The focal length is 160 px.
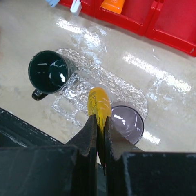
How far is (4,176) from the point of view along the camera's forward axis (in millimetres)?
31

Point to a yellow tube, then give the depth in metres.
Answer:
(99, 102), 0.180 metres

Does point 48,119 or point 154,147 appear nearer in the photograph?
point 154,147

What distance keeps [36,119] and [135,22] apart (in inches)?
13.93

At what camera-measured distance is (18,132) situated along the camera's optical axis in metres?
0.463

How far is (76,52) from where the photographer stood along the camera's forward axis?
41.0 cm

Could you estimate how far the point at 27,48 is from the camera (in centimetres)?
43.3

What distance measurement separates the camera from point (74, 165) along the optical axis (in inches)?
1.57

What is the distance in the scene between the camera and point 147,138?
0.403 m

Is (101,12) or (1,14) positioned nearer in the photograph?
(101,12)

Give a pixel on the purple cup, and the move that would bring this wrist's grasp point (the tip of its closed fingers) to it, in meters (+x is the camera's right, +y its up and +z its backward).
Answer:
[128, 124], offset (0.061, -0.036, -0.184)

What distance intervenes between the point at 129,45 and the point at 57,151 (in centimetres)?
38.7

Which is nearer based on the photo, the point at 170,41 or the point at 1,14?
the point at 170,41

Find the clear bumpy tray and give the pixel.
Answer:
[77,88]

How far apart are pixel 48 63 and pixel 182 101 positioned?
33.6 cm

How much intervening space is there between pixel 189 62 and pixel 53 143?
405 millimetres

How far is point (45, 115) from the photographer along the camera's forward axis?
1.466 ft

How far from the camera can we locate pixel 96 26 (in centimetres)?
39.4

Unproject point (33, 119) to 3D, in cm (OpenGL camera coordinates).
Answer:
(-18.0, -6.0, -45.5)

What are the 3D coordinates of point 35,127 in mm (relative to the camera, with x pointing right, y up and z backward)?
(-176, -84, -456)
